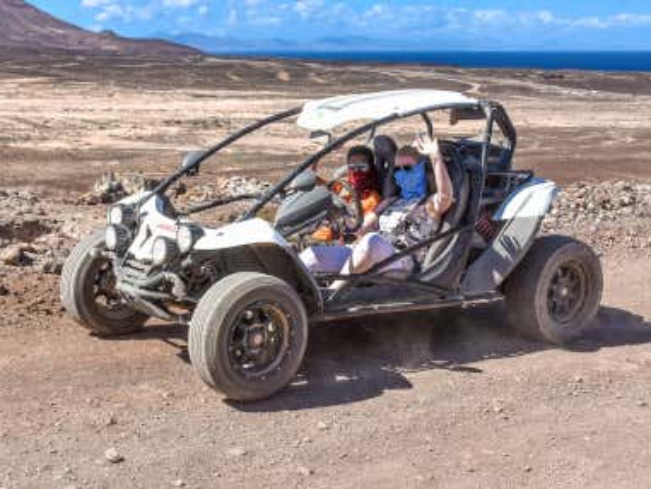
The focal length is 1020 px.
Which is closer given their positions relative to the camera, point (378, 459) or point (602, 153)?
point (378, 459)

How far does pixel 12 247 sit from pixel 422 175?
428cm

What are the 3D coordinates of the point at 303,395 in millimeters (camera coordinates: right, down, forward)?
(-140, 949, 6443)

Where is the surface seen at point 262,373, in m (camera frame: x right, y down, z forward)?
(-0.39, 0.79, 6.27)

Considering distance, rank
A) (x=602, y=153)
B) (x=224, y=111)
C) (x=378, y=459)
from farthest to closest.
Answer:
(x=224, y=111)
(x=602, y=153)
(x=378, y=459)

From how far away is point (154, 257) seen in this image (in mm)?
6418

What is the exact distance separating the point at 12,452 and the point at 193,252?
5.67ft

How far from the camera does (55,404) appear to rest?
6.07 meters

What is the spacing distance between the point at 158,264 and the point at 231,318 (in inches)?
28.8

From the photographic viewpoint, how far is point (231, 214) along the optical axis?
12215 mm

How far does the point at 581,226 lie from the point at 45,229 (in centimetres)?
648

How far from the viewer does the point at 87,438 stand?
560cm

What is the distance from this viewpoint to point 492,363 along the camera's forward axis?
288 inches

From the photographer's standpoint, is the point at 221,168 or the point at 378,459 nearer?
the point at 378,459

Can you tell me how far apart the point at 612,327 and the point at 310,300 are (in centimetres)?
298

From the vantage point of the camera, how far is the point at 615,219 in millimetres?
13557

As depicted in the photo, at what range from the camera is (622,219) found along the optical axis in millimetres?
13524

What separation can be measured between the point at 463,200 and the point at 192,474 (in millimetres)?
3241

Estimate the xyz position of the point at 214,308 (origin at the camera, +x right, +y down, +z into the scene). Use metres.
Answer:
(-0.65, 0.37, 5.96)

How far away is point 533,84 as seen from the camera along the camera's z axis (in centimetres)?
7087

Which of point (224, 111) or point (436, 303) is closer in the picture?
point (436, 303)

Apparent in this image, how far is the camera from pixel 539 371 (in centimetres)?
718

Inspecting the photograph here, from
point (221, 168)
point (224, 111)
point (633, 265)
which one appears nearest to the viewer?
point (633, 265)
